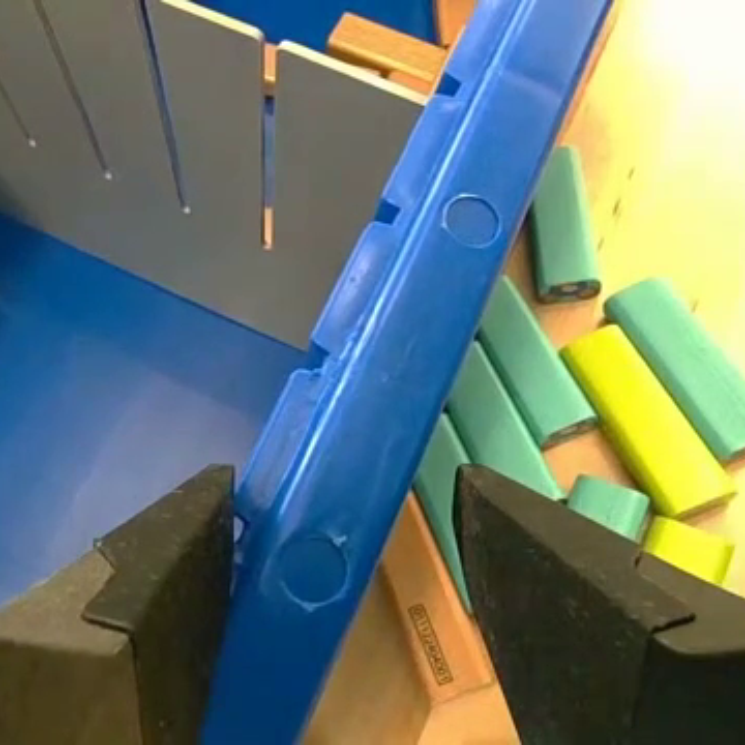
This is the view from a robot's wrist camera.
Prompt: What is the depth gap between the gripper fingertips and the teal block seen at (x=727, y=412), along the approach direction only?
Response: 12.1 cm.

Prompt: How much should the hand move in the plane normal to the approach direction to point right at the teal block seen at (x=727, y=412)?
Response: Right 14.7 cm; down 3.7 cm.

